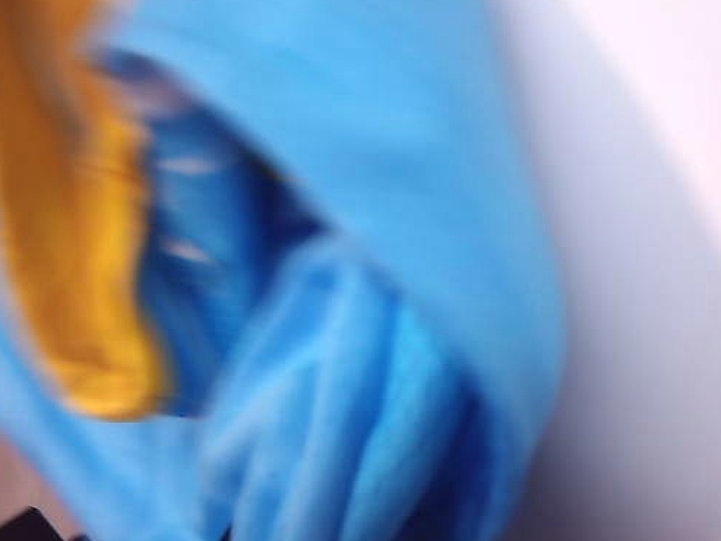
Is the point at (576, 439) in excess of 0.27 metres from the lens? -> No
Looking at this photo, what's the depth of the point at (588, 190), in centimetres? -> Looks like 10.7 centimetres.
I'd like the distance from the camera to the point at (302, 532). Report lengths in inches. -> 3.4 inches or so.
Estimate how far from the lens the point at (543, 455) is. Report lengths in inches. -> It's roughly 4.7 inches from the lens.
